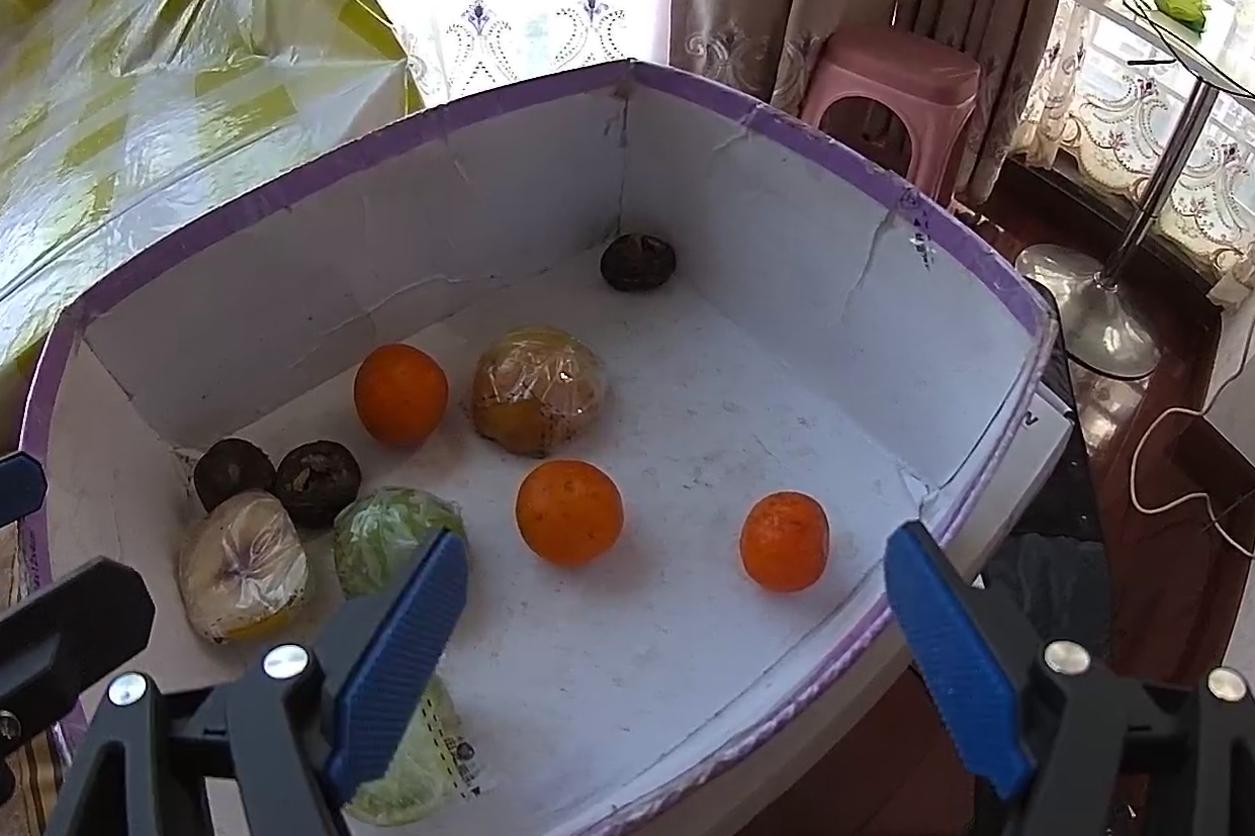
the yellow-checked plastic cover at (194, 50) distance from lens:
31.0 centimetres
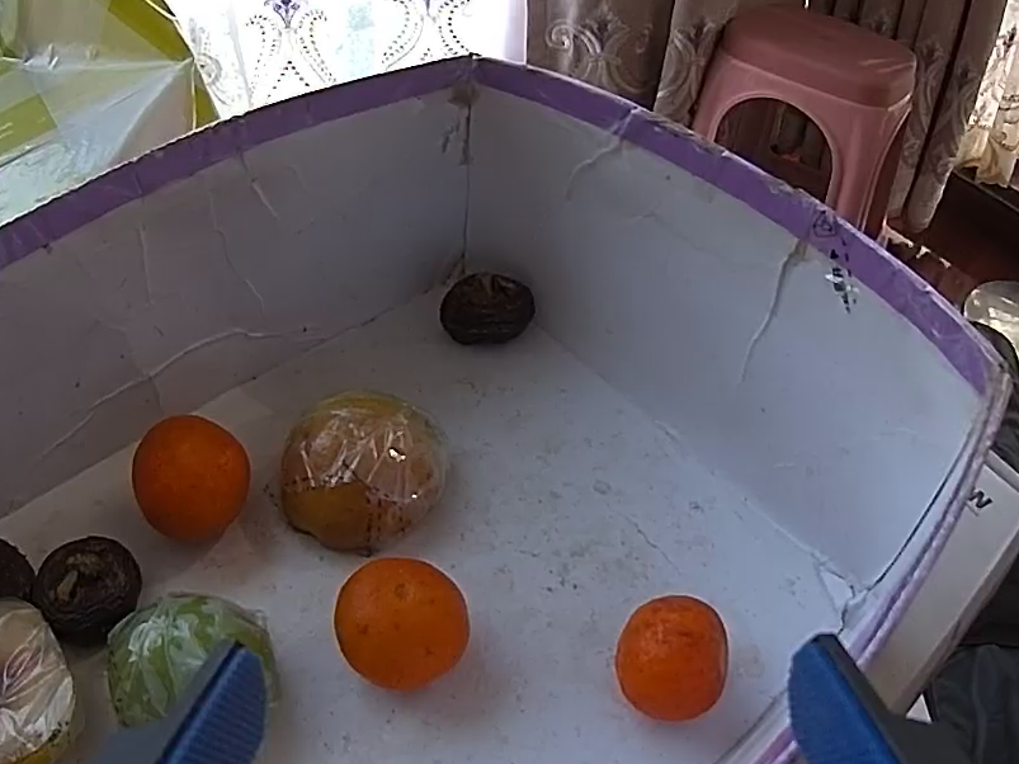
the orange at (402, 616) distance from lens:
21.9 centimetres
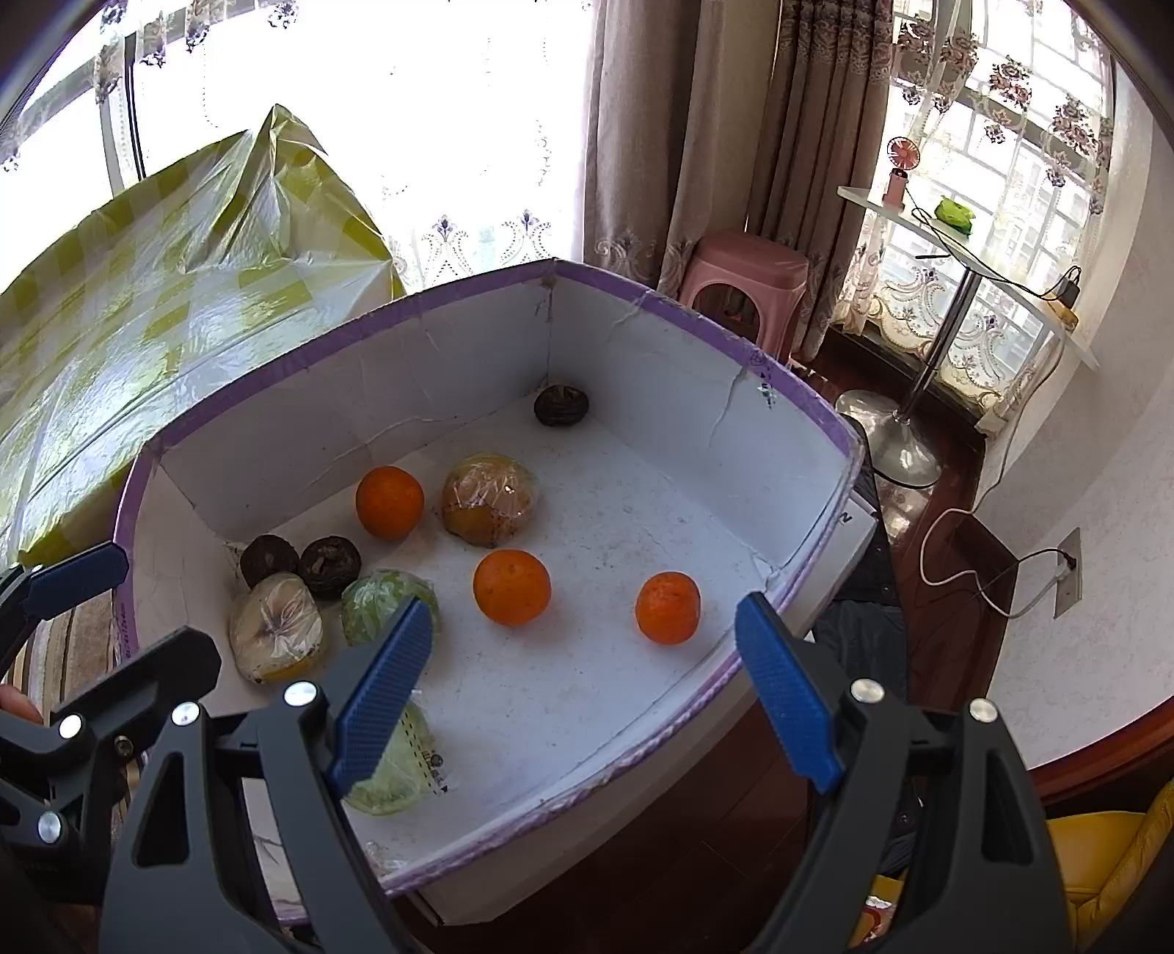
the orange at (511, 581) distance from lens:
21.9 centimetres
